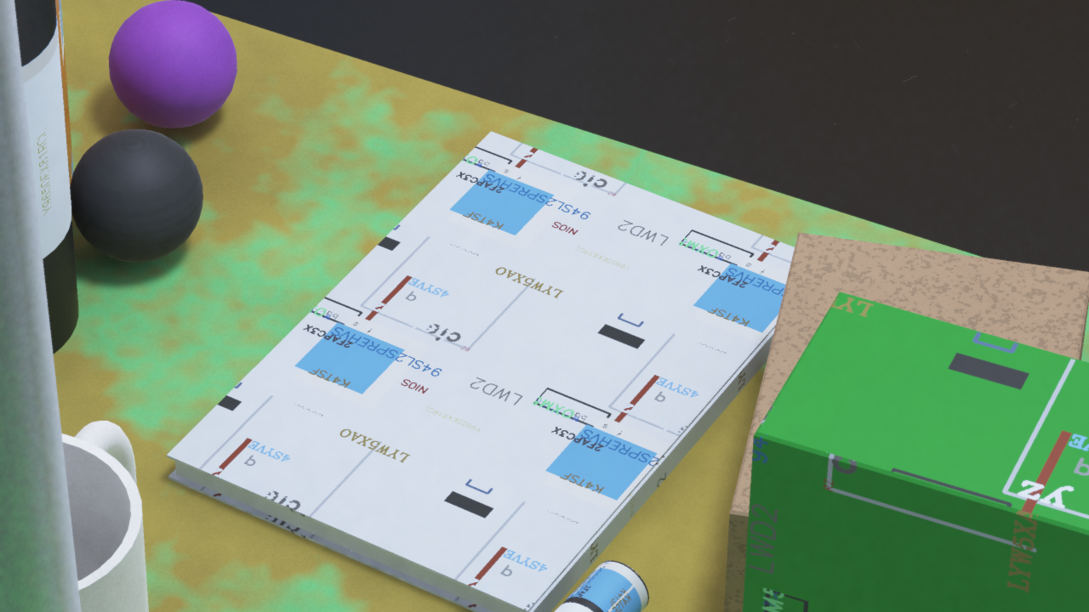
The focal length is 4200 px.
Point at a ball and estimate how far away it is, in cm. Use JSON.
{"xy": [136, 195], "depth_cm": 132.8}
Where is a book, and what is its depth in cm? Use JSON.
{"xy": [498, 380], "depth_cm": 130.1}
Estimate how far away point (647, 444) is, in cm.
128.0
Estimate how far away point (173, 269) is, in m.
1.35
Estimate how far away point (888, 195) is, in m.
2.43
